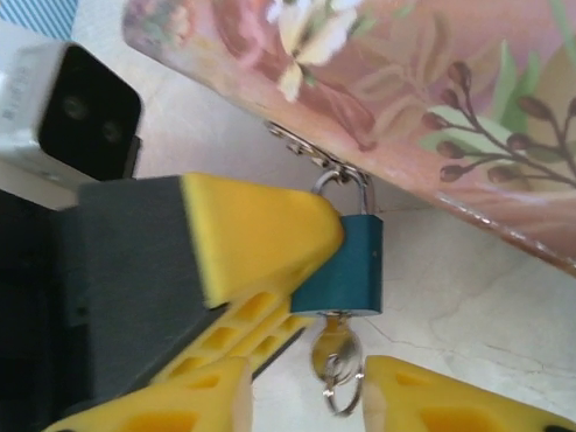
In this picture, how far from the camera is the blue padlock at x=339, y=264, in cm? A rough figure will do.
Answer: around 12 cm
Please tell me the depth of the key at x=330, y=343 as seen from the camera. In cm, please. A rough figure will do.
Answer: around 12 cm
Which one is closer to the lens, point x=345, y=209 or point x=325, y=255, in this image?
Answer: point x=325, y=255
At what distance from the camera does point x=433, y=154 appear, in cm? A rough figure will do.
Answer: around 7 cm
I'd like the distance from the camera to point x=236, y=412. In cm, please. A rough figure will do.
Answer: around 8 cm
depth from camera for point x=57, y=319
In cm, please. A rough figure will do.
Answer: around 12 cm
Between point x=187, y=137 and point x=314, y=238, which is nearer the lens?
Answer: point x=314, y=238
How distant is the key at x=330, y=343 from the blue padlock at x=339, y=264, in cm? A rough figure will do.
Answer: around 2 cm
